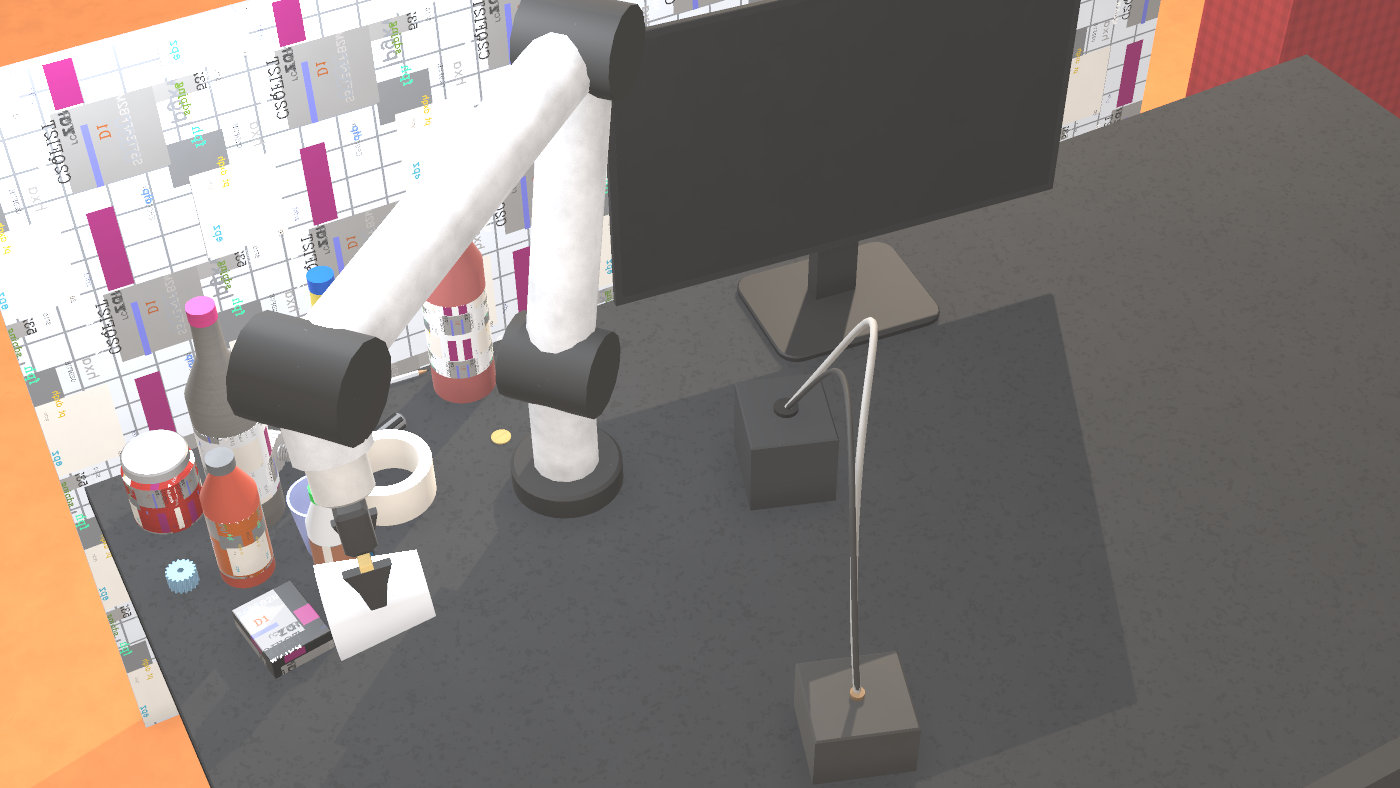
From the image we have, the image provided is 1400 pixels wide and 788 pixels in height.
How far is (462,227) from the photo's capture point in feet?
5.481

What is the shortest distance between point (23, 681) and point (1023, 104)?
182.4 cm

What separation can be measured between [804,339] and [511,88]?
2.144 ft

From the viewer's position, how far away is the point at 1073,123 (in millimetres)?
3107

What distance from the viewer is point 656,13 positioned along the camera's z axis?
253.6 centimetres

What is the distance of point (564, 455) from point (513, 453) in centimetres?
9.1

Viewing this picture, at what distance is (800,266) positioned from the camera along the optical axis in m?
2.384

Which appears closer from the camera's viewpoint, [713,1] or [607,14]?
[607,14]

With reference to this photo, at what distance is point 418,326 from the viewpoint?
2.669 m

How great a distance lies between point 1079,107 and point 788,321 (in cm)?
101.7

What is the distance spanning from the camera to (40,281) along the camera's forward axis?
231.7 centimetres

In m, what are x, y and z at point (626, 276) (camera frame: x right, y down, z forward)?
(-0.086, -0.137, 2.173)

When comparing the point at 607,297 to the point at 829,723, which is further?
the point at 607,297

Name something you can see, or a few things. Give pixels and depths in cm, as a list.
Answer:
- coin (501, 436): 217.3 cm

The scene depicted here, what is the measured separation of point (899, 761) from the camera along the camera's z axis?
1810 millimetres

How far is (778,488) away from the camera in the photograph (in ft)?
6.776

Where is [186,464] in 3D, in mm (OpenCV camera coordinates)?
(-559, 77, 2027)

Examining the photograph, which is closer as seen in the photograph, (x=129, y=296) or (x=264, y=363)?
(x=264, y=363)
